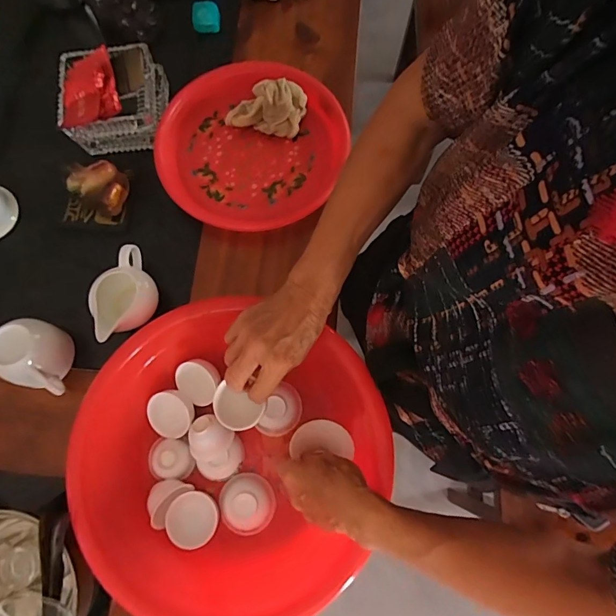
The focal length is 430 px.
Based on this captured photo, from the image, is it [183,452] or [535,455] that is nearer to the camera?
[535,455]

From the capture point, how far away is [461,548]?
0.320 meters

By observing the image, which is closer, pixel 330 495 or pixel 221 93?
pixel 330 495

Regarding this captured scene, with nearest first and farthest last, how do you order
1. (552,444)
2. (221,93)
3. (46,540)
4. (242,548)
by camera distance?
(552,444), (46,540), (242,548), (221,93)

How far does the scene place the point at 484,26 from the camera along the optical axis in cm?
26.1

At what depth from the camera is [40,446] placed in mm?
505

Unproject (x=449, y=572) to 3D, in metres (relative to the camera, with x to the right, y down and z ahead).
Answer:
(0.103, 0.193, 0.318)

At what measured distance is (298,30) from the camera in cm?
64.2

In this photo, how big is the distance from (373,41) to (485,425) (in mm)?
1735

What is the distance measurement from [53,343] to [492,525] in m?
0.495

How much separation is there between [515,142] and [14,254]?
609mm

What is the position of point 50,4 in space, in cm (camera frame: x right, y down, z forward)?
(-39.6, -46.8, 65.7)

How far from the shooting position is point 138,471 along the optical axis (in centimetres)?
47.2

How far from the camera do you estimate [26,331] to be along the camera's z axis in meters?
0.490

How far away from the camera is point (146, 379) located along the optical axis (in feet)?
1.551

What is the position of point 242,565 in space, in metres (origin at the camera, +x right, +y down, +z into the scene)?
(-0.067, 0.262, 0.444)

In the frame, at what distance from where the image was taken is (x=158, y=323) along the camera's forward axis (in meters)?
0.449

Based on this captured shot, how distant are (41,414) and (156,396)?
0.493 feet

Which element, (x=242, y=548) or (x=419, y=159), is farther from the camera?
(x=242, y=548)

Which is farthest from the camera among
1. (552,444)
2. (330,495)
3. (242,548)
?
(242,548)

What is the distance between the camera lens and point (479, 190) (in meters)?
0.261

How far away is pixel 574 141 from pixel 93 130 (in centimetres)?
56.4

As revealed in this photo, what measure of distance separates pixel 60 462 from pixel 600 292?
0.550 m
